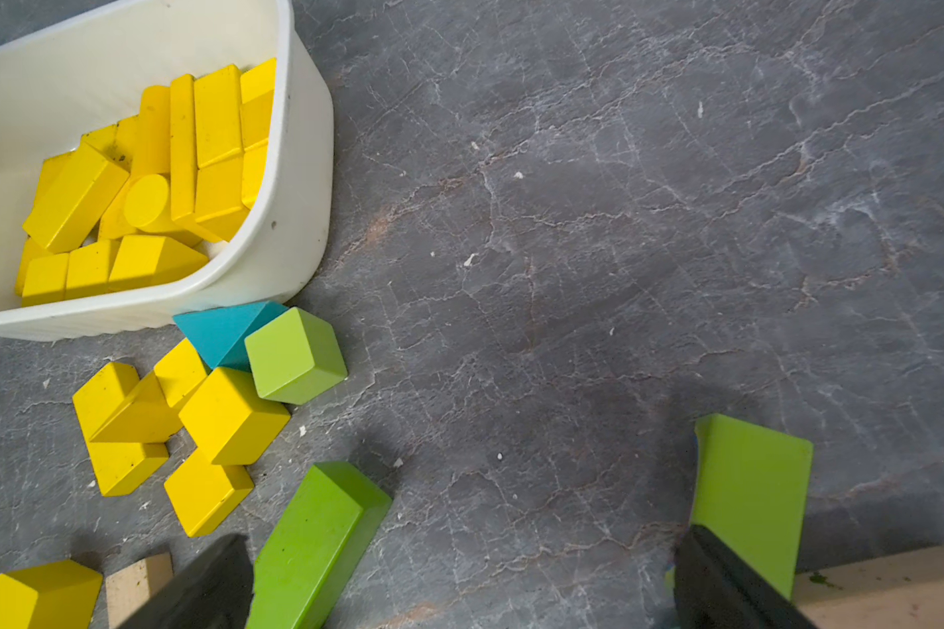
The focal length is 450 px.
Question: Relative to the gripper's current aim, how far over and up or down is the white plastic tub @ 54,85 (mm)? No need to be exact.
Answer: left by 254, up by 83

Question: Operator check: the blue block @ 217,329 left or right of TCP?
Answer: left

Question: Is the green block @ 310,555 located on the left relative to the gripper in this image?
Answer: Yes.

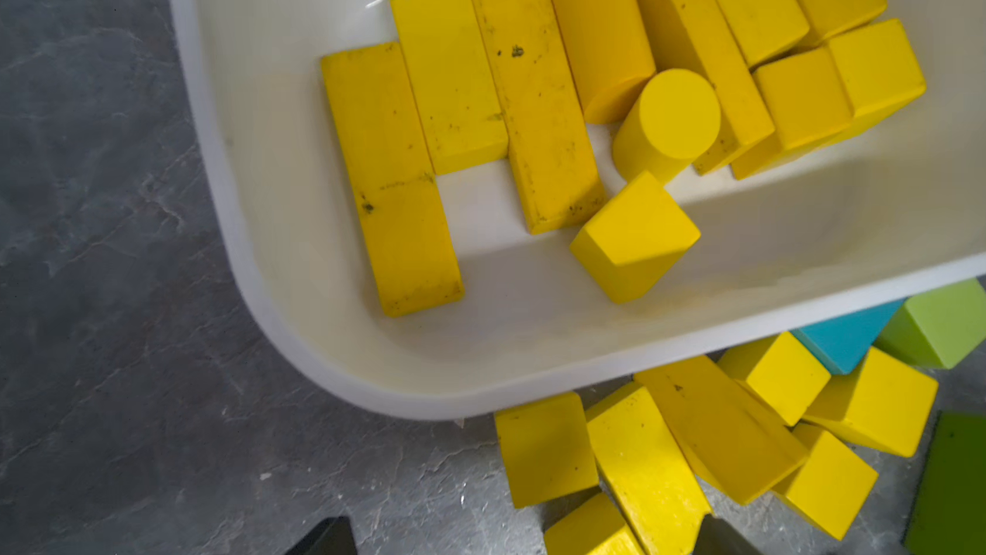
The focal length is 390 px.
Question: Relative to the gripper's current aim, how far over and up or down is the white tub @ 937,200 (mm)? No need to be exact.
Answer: right by 148, up by 61

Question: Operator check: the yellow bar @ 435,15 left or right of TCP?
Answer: left

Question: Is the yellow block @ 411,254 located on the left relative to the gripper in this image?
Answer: Yes.

